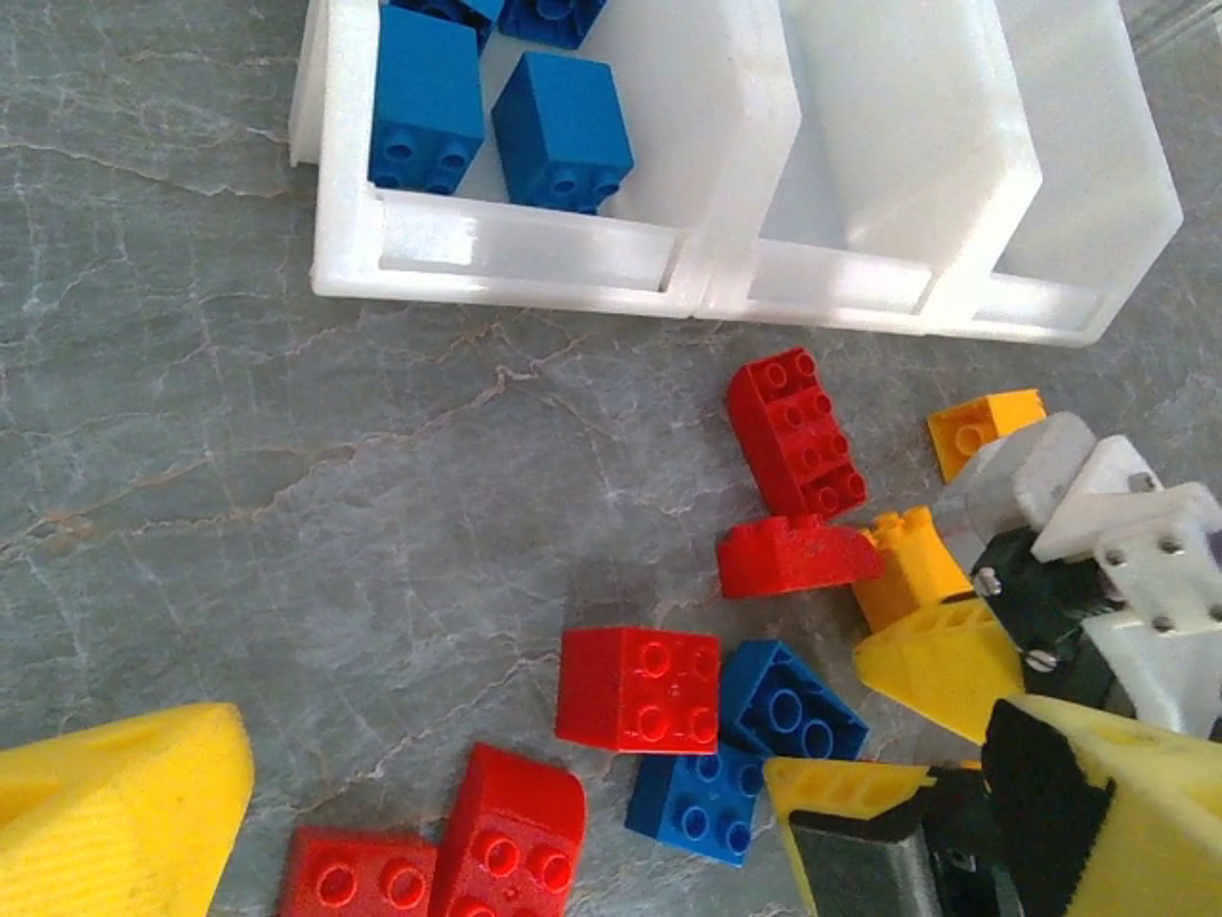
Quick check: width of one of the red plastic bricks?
32 millimeters
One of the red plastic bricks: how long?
48 millimeters
